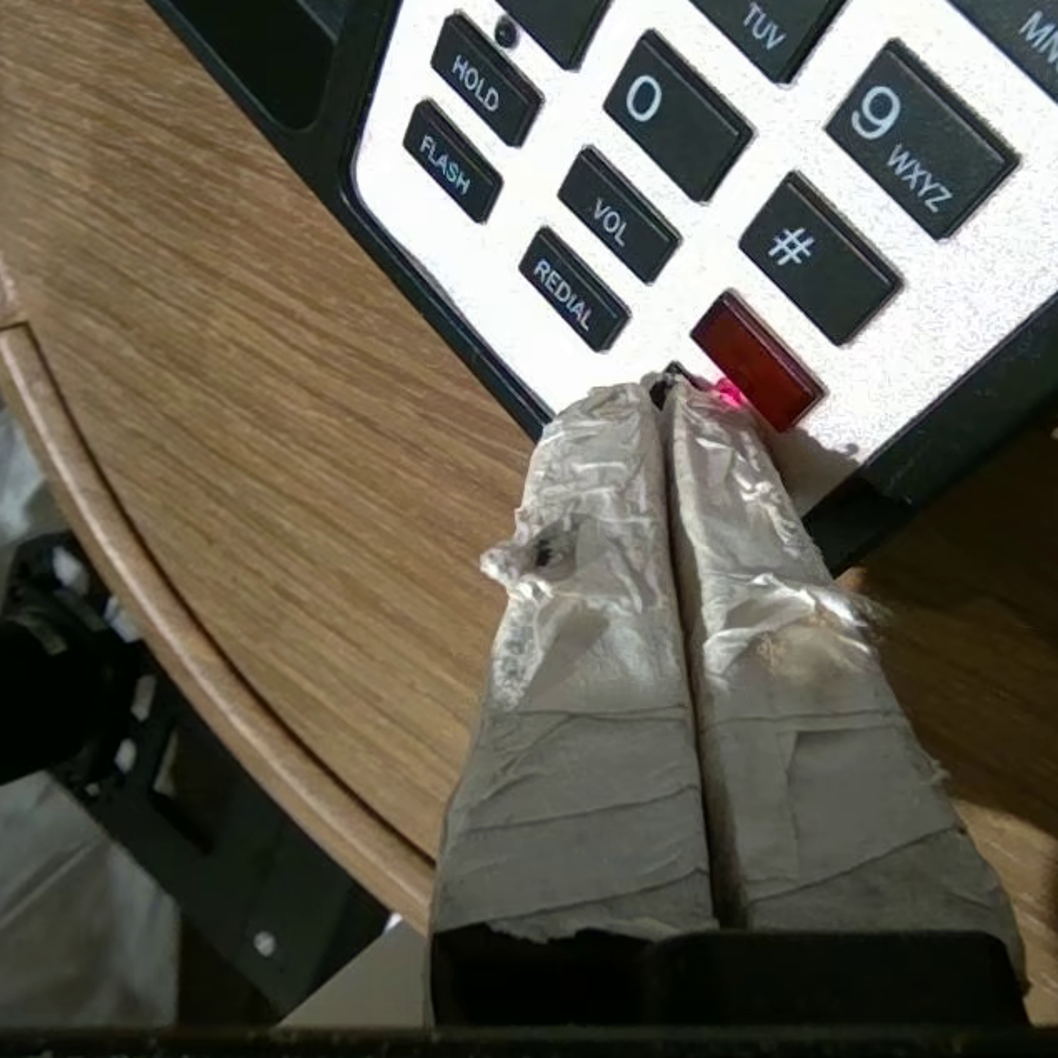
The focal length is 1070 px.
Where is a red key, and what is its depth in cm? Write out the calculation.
Position in the image: (755, 360)
Edges: (708, 312), (804, 416)
Span in pixels = √((804 − 708)² + (416 − 312)²) = 142 px
True span ≈ 1.5 cm
Depth = focal length × true span ÷ span in pixels = 1070 × 1.5 ÷ 142 = 11.3 cm
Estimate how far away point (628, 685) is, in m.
0.083
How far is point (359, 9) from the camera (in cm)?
12.4
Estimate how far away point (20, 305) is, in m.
0.272
